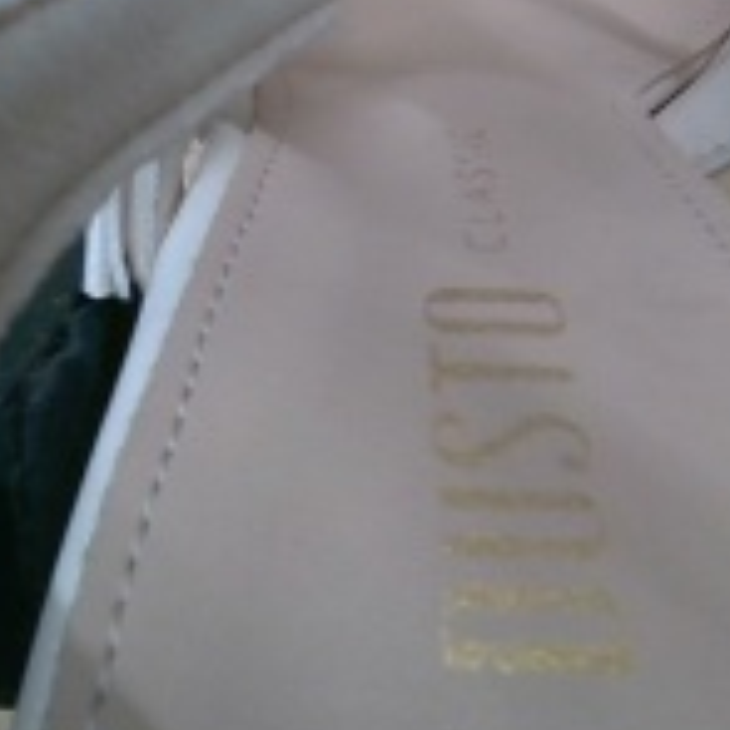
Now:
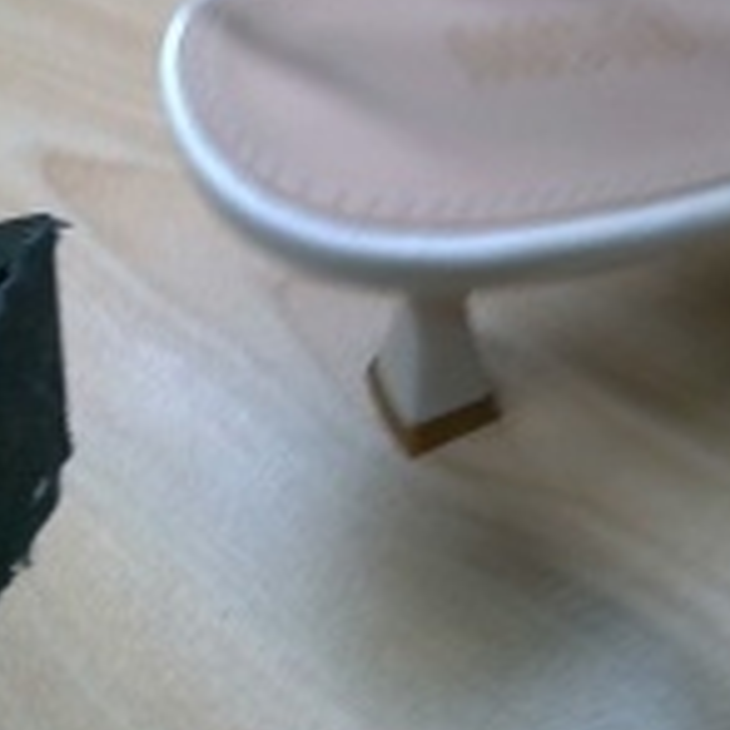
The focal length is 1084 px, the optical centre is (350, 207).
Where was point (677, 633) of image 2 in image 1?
out of view
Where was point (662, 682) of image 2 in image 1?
out of view
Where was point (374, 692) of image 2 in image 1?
out of view
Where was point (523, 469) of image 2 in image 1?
out of view
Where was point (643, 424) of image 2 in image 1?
out of view
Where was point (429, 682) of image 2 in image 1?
out of view
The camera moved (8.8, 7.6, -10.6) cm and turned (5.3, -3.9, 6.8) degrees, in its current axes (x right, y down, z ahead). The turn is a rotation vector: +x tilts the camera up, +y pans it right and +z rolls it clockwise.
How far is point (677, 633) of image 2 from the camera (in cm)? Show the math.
Same point in image 1: out of view, so can't triangulate
Depth by eye ~ 13.4 cm
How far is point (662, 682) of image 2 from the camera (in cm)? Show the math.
Same point in image 1: out of view, so can't triangulate
Depth by eye ~ 13.1 cm
